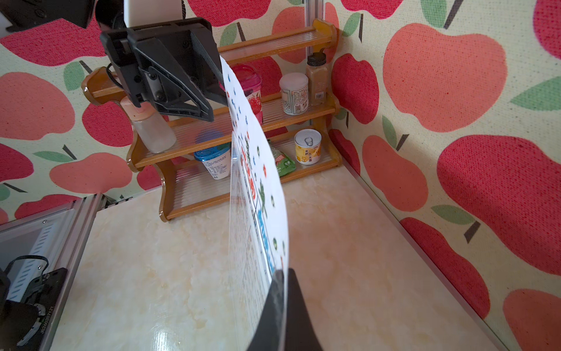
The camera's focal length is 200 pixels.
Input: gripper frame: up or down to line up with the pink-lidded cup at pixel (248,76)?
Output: up
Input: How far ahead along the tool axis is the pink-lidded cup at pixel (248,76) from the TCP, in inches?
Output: 14.9
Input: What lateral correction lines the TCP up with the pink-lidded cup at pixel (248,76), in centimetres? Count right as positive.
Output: -7.3
